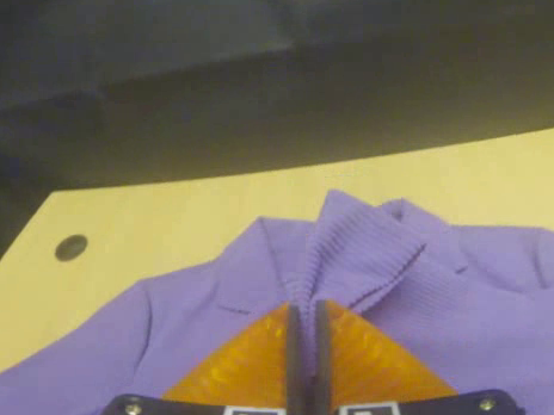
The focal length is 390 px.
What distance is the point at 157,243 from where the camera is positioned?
1.516 feet

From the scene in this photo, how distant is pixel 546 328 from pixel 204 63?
0.465 metres

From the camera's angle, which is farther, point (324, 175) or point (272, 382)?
point (324, 175)

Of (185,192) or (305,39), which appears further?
(185,192)

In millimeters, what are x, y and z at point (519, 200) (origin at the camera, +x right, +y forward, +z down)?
(264, 362, 3)

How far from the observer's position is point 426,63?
0.384 meters

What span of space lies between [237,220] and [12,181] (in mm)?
535

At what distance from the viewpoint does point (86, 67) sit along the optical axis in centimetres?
45.4

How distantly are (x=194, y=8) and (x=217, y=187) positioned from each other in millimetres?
270

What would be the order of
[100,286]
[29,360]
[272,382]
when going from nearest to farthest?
[272,382]
[29,360]
[100,286]

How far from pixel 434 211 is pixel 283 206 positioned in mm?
178

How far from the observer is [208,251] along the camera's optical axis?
0.434 m

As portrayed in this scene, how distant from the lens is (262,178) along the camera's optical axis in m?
0.526

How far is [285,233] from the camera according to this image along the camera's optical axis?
41.3cm

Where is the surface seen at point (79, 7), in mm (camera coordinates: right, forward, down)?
(-271, 392, -280)

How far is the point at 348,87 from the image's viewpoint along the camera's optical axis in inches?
16.70

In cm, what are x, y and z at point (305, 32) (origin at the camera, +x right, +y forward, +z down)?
(2.9, 38.0, -21.7)

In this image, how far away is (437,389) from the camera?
0.280 ft

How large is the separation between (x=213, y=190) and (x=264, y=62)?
213 mm

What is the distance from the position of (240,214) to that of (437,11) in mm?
355

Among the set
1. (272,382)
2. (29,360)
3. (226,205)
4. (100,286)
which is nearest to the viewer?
(272,382)

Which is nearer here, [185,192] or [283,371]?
[283,371]

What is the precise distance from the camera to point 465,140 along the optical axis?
46.0cm
